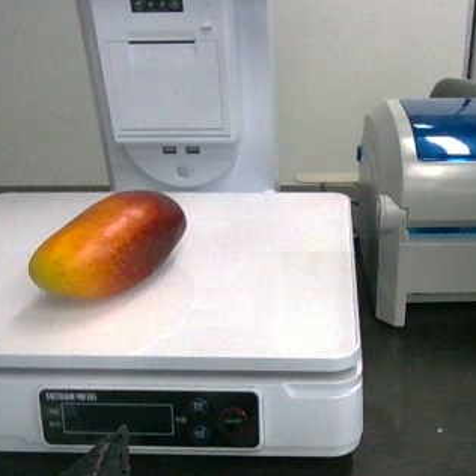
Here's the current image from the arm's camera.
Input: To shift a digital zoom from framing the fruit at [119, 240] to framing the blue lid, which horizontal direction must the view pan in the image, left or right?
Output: right
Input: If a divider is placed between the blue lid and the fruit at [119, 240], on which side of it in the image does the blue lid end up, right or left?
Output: right
